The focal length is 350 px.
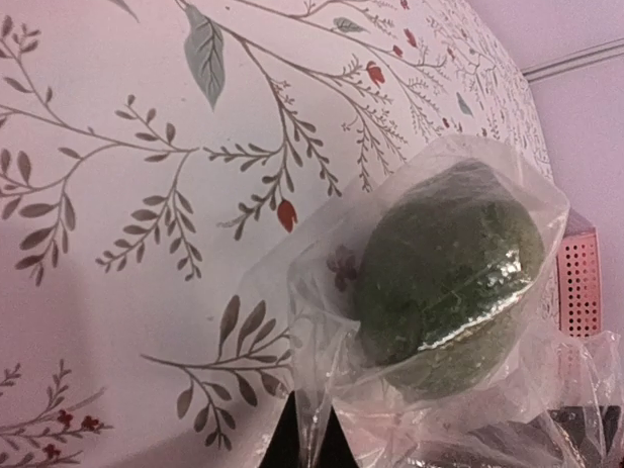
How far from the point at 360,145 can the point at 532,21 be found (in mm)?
574

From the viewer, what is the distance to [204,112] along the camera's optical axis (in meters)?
0.10

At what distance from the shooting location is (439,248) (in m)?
0.10

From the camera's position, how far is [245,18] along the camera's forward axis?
112mm

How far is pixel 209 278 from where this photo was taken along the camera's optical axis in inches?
3.68

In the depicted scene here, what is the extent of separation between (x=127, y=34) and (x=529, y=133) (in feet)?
1.91

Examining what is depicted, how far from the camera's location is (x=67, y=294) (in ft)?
0.22

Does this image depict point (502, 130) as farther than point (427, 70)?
Yes

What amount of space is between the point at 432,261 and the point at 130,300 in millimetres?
85

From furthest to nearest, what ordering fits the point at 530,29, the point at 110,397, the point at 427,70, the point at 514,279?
the point at 530,29
the point at 427,70
the point at 514,279
the point at 110,397

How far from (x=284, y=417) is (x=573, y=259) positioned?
63.0 cm

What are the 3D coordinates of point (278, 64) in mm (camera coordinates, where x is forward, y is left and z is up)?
(121, 13, 65)

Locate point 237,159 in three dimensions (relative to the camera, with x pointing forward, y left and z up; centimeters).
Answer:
(10.4, 2.3, 2.3)

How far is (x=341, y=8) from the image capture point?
6.14 inches

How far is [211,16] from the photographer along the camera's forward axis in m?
0.10

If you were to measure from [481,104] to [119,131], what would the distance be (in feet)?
1.06

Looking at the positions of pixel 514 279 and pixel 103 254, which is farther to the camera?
pixel 514 279

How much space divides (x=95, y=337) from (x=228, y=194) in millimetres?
55

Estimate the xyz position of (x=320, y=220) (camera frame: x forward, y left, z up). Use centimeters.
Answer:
(12.4, -0.3, 0.5)

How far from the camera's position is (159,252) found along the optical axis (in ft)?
0.28

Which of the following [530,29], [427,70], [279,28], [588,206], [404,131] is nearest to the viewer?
[279,28]

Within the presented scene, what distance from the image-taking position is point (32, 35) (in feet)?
0.20

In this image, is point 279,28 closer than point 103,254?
No
